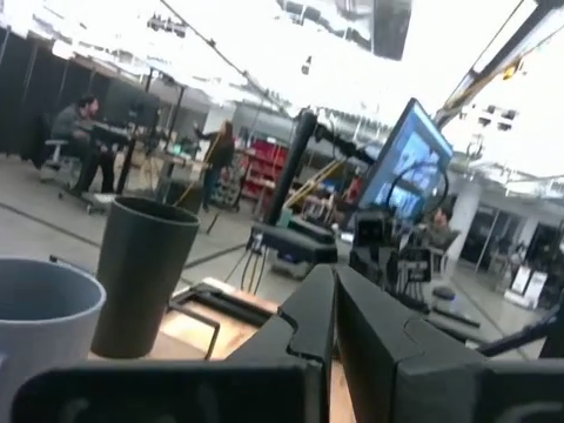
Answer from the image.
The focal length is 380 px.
Estimate how far from the lens the black cup seen at (141, 276) is. Use feet. Answer in a sentence.
=> The black cup seen at (141, 276) sits about 1.0 ft away.
which one closer to camera, the spot at pixel (181, 28) or the mug seen at (2, 335)? Answer in a sentence.
=> The mug seen at (2, 335) is nearer the lens.
How far is the spot at pixel (524, 100) from me, looking through this camera? Use feet. Tell me briefly.
=> Estimated at 12.4 ft.
